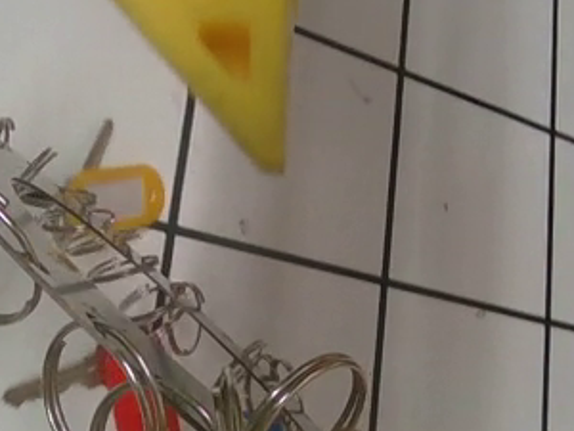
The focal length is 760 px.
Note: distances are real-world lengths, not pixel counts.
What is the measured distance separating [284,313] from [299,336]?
0.037ft

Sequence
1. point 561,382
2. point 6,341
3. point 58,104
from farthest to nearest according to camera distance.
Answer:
point 561,382 > point 58,104 > point 6,341

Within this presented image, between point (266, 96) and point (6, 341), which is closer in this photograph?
point (266, 96)

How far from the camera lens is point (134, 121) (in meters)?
0.28

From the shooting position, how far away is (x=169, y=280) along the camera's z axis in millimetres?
276

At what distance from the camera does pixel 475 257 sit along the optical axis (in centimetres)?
35.8

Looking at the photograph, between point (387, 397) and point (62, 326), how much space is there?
140 mm

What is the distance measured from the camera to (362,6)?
352mm

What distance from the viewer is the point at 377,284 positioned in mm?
326

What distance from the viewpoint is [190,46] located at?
75 mm

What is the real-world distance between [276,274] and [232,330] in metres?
0.03

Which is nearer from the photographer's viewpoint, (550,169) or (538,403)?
(538,403)

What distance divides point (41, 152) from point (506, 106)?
23.7 cm

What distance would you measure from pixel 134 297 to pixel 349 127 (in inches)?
5.05

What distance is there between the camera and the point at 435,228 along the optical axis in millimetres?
349

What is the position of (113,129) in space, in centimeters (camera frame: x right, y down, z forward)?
(-6.4, -3.2, 27.6)

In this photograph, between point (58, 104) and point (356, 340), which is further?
point (356, 340)

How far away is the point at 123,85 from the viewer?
0.28 metres

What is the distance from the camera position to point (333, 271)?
31.5 cm

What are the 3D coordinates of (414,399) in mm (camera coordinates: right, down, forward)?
(54, 79, 325)

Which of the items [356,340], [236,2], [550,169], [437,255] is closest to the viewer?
[236,2]

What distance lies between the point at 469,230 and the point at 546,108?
0.301 feet

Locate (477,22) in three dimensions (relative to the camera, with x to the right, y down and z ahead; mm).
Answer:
(95, -97, 390)
